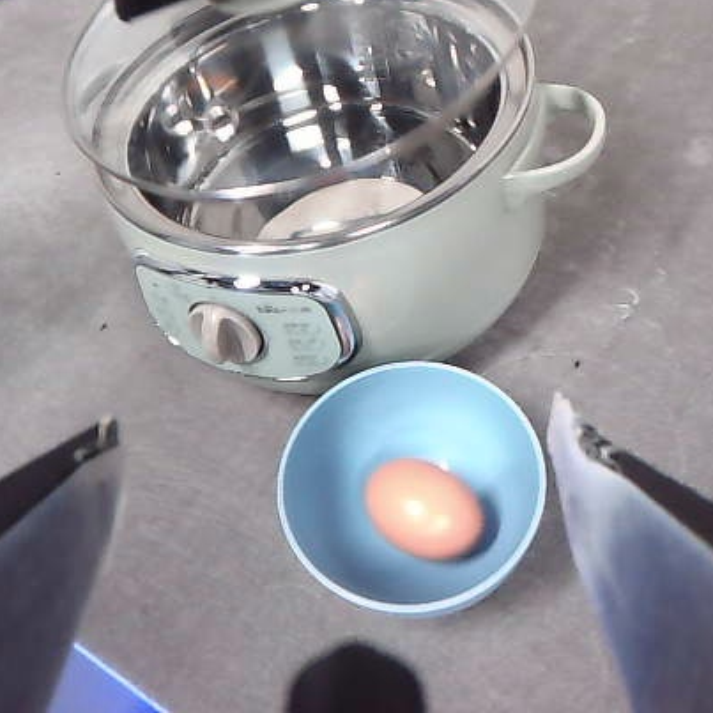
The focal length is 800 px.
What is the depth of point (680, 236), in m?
0.481
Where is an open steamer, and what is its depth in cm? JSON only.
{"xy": [453, 280], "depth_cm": 38.5}
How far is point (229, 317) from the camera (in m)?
0.373
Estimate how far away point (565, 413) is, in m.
0.421
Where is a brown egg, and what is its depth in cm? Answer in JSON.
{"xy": [427, 506], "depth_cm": 36.3}
